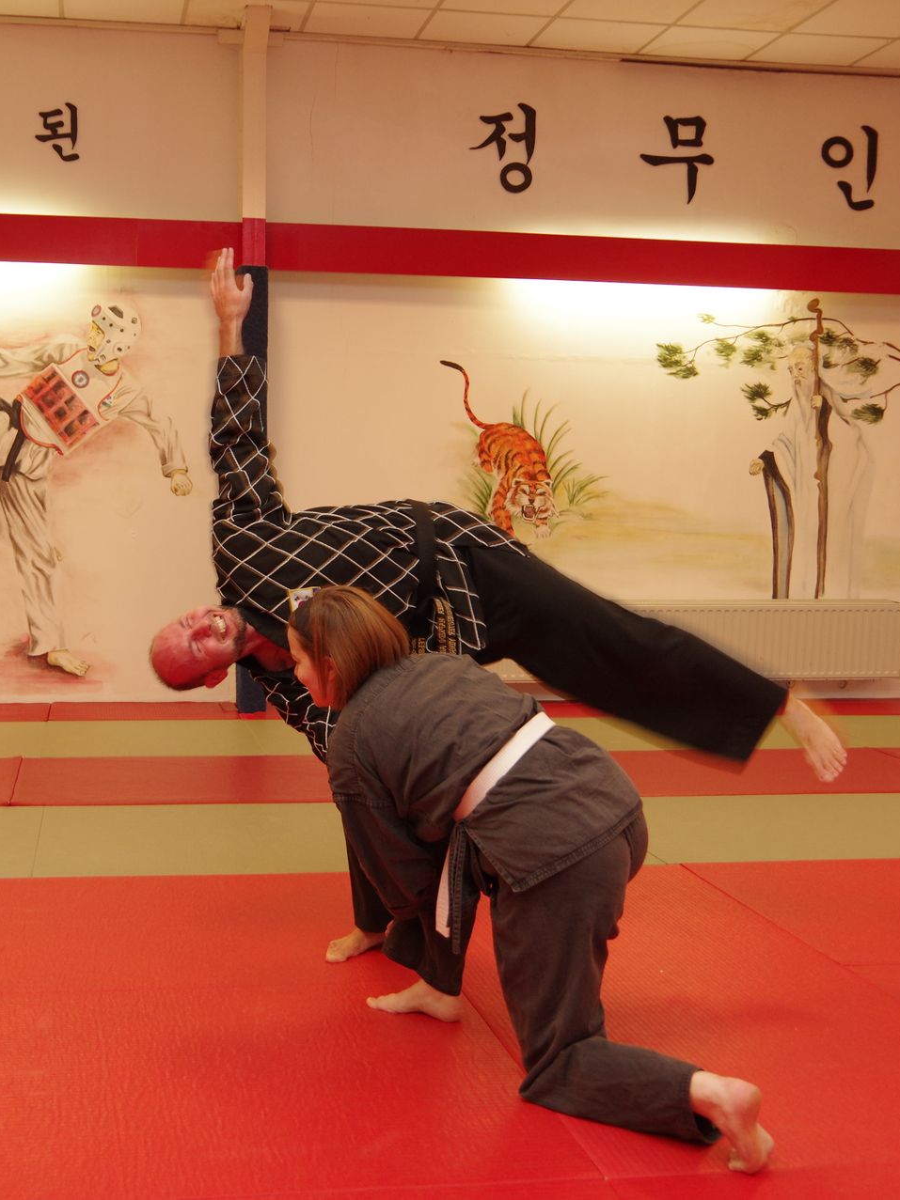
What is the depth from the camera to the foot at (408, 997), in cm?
310.0
